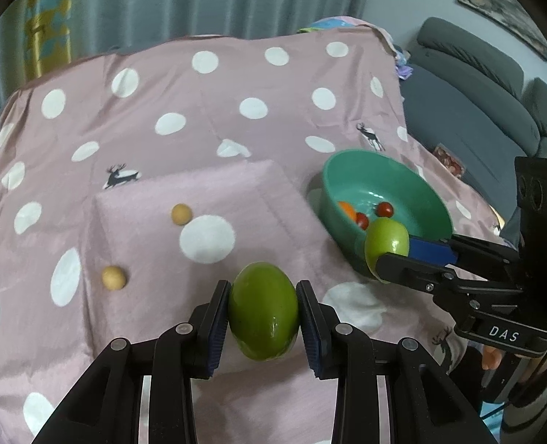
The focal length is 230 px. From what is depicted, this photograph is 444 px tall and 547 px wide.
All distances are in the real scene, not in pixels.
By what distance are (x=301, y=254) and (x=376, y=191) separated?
8.00 inches

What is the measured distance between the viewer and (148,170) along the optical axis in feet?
1.064

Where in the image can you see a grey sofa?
[479,99]

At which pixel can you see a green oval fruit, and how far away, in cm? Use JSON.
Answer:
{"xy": [262, 311], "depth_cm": 9.0}

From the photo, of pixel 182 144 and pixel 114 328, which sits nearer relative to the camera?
pixel 114 328

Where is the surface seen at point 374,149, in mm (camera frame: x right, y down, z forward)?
(262, -190, 527)

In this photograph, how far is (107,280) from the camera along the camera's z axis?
0.596 feet

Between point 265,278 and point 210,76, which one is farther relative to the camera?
point 210,76

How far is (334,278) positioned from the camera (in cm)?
22.7

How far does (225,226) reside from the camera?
0.280 meters

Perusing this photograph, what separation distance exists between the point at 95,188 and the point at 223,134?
0.864ft

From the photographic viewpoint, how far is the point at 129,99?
38.0cm

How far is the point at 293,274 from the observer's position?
0.786 feet

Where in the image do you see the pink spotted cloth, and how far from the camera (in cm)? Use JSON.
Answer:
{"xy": [193, 95], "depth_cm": 44.3}

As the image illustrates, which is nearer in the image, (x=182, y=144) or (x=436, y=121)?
(x=182, y=144)

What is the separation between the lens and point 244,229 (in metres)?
0.278

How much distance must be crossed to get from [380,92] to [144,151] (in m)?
0.655

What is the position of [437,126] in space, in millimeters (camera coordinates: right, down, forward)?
(559, -328, 569)

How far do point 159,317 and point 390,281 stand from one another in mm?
207

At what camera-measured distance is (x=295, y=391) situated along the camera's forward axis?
0.475 ft
